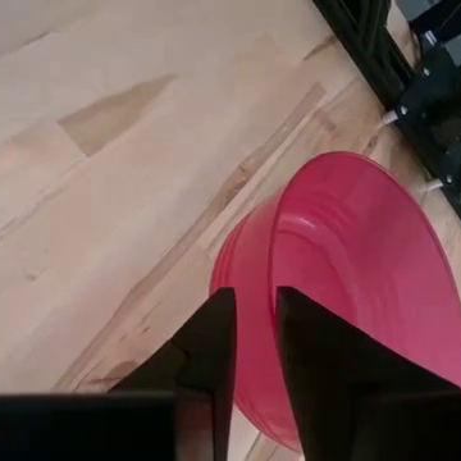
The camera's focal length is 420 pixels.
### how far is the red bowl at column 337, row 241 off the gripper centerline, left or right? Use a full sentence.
The arm's lateral step to align the jaws with the red bowl at column 337, row 241 is 3.9 cm right.

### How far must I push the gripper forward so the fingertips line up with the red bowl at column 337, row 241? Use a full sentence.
Ignoring sideways offset, the red bowl at column 337, row 241 is ahead of the fingertips along the approach axis by 7.0 cm.

